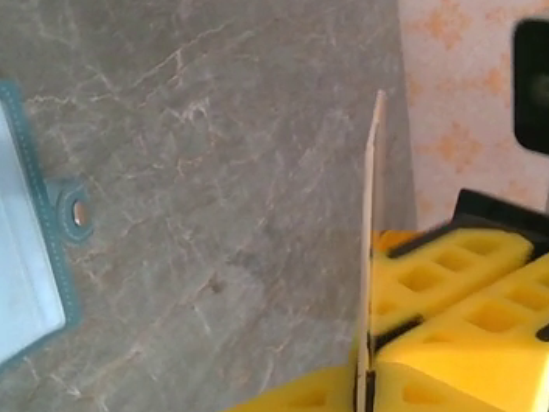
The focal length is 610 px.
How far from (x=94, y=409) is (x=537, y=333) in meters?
0.223

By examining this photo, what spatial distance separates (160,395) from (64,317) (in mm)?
78

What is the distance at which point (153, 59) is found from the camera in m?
0.316

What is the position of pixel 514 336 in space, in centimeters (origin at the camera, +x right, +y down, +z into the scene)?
(4.9, 2.7, 12.1)

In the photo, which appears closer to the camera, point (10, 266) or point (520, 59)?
point (520, 59)

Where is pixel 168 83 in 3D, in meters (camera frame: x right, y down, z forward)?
(-0.054, -0.064, 0.326)

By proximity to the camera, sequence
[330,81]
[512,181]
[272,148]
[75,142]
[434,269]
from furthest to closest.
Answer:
[512,181]
[330,81]
[272,148]
[75,142]
[434,269]

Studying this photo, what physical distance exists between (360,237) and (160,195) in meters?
0.252

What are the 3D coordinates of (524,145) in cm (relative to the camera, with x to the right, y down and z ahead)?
(7.3, -1.8, 17.1)

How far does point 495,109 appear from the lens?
0.652 metres

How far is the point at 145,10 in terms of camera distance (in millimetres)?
311

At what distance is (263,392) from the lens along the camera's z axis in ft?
1.332

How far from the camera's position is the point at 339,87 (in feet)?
1.640

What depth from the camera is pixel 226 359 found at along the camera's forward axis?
14.65 inches

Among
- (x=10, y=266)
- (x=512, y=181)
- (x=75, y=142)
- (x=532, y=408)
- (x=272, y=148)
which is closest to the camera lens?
(x=532, y=408)

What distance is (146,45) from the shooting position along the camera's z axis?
312 mm

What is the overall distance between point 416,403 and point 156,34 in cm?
27.5

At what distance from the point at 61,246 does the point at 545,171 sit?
21.06 inches

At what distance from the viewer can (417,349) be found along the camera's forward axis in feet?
0.398

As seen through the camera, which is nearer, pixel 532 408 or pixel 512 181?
pixel 532 408

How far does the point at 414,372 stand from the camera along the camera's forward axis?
0.087 m

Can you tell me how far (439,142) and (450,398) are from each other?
644 millimetres

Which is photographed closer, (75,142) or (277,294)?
(75,142)
